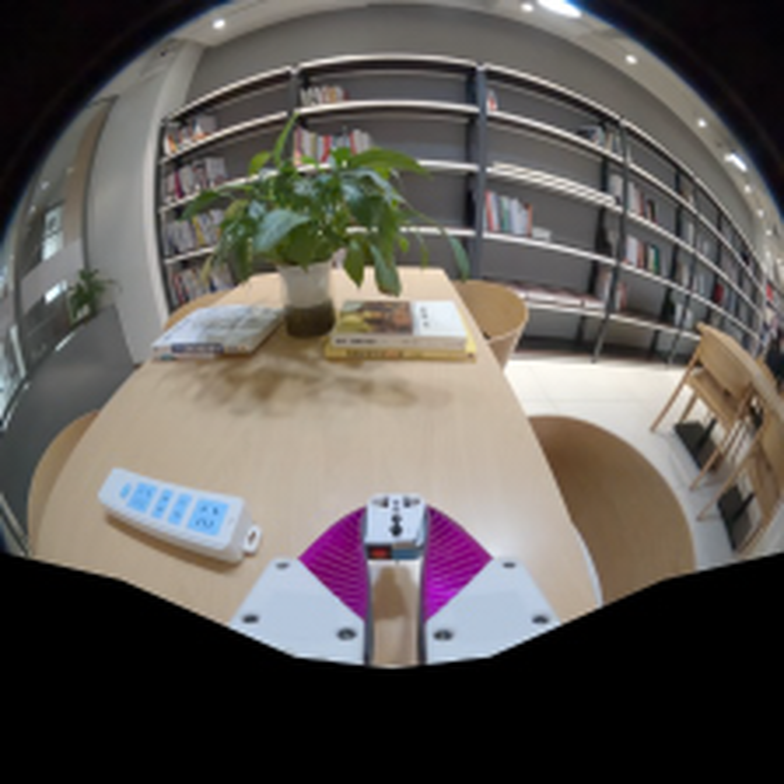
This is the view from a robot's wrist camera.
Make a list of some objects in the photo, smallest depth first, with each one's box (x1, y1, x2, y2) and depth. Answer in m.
white power strip: [98, 469, 262, 564]; 0.195 m
green potted plant: [182, 112, 469, 336]; 0.325 m
book: [329, 301, 466, 350]; 0.480 m
glass vase: [276, 259, 336, 340]; 0.501 m
book: [150, 304, 284, 360]; 0.508 m
wooden chair: [455, 280, 528, 368]; 0.853 m

